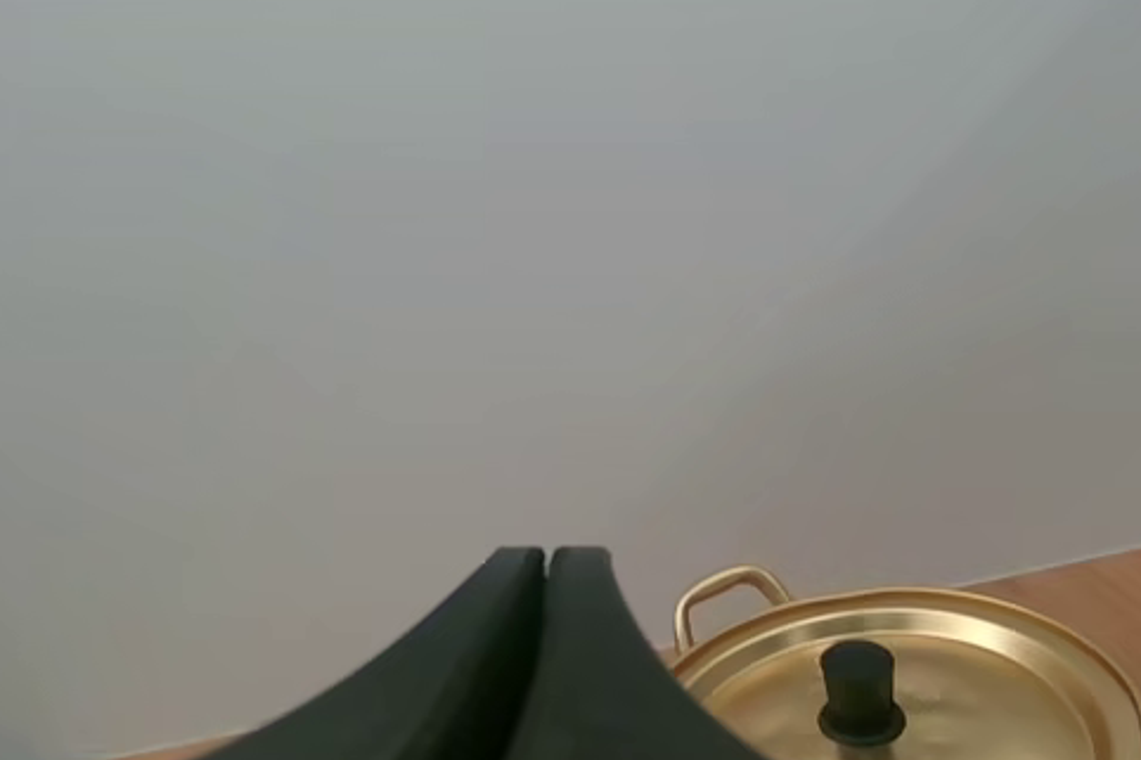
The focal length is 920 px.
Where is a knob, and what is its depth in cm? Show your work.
Position in the image: (855, 690)
Opposite edges: (861, 640), (861, 746)
Size in pixels = 746 - 640 = 106 px
Physical size: about 3.2 cm
Distance from the camera = focal length * physical size / size in pixels = 920 * 3.2 / 106 = 27.8 cm
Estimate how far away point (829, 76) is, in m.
0.436
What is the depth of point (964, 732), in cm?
28.6
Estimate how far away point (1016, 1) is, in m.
0.431
